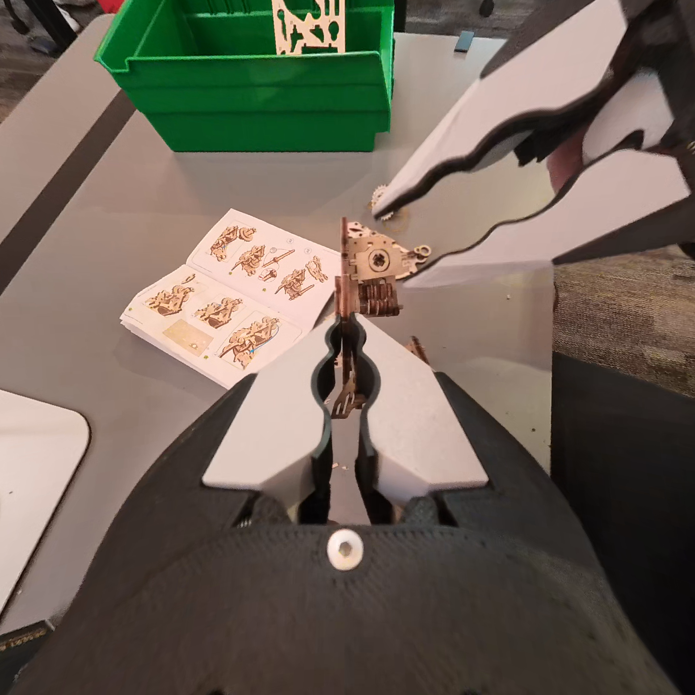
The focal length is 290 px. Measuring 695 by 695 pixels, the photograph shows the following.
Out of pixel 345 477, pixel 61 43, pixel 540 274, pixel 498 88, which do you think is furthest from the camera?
pixel 61 43

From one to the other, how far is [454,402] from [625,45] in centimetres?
13.4

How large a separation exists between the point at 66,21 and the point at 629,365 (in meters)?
3.095

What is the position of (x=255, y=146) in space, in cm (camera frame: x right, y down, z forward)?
(-11.6, -25.2, 36.6)

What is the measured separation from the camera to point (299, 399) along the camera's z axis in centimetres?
8.5

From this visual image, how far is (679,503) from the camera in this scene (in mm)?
223

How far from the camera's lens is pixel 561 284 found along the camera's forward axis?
1.036m

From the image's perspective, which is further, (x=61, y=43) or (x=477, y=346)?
(x=61, y=43)

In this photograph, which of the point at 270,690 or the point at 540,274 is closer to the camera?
the point at 270,690

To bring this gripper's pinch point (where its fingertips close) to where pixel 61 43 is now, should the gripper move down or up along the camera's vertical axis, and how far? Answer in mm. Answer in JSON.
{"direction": "up", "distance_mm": 1656}

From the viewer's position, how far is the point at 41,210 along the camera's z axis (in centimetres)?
36.1

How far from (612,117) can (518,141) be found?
0.111ft

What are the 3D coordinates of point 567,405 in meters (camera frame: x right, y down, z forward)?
(0.193, 0.051, 0.256)

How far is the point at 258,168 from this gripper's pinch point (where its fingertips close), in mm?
318

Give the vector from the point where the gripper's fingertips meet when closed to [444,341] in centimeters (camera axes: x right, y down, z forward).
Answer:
(9.2, 0.9, 12.5)

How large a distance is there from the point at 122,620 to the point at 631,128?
0.193 meters

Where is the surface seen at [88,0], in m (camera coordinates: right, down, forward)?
(-1.650, -2.213, 1.858)

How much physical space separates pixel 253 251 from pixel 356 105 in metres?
0.189

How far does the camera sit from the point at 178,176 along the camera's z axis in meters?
0.368

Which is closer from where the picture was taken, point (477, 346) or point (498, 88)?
point (498, 88)

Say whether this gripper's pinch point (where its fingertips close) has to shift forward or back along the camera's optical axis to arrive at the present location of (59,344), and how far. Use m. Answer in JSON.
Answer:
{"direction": "forward", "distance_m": 0.145}

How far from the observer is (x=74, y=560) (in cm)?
23.1

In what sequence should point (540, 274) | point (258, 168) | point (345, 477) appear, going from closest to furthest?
point (345, 477) → point (540, 274) → point (258, 168)

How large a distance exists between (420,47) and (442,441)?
59.3 cm

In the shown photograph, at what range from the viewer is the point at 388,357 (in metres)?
0.102

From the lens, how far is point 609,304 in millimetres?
1001

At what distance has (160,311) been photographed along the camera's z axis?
0.276m
